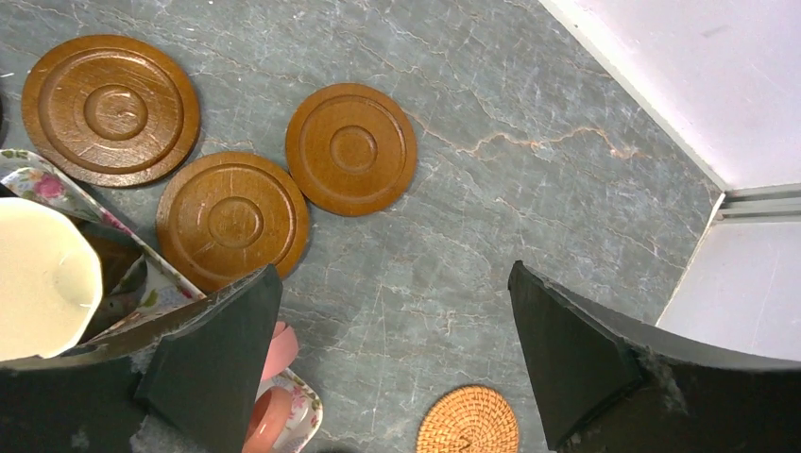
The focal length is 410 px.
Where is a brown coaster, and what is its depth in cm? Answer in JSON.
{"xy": [110, 99], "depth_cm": 29.1}
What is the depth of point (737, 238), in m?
0.459
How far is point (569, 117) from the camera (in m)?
0.408
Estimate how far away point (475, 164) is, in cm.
37.8
